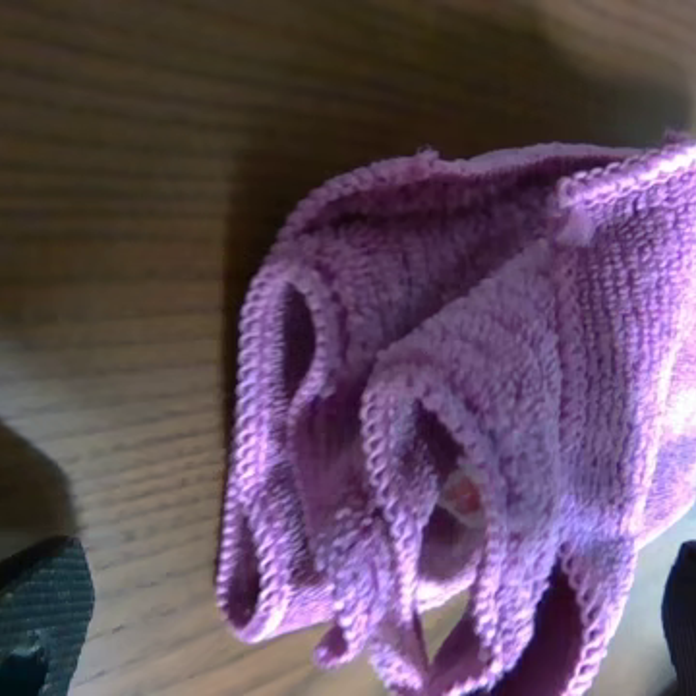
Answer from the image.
How far are the fingers' ends from the purple cloth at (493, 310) (mm)?
Answer:
about 44 mm
